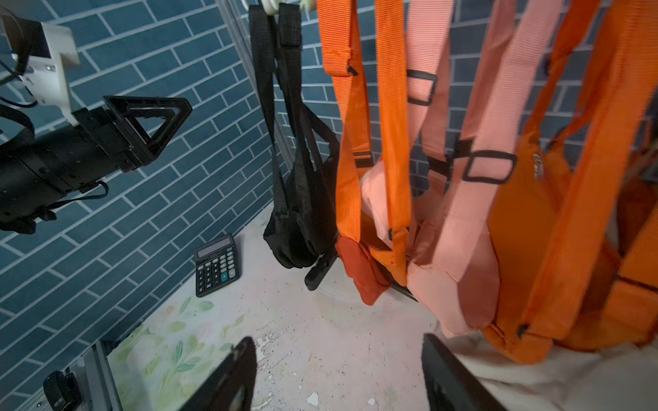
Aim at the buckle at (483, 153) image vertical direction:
up
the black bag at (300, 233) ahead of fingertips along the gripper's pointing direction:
339 millimetres
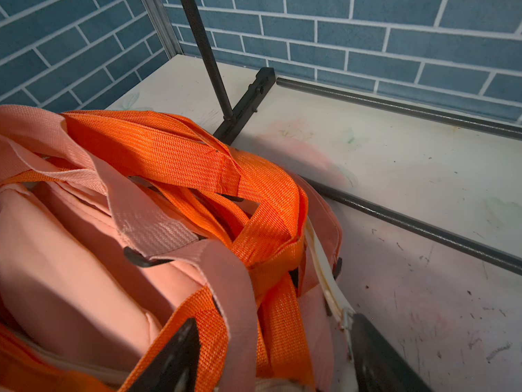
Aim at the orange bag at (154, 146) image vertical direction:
up
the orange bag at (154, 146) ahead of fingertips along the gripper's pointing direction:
140 millimetres
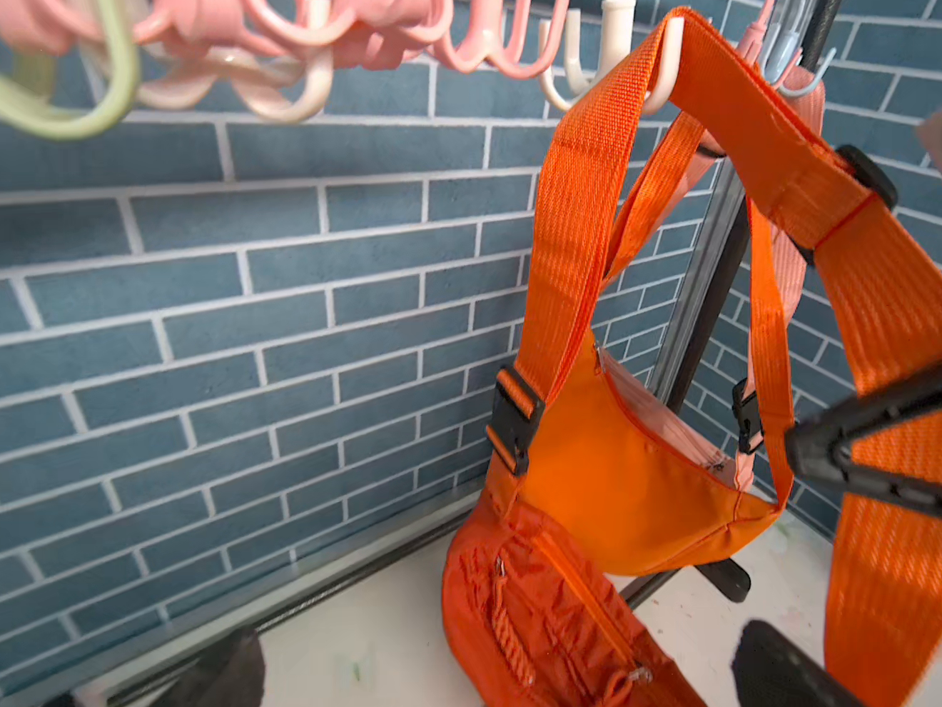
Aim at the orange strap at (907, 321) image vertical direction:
up
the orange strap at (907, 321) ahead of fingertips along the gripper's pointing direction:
94 millimetres
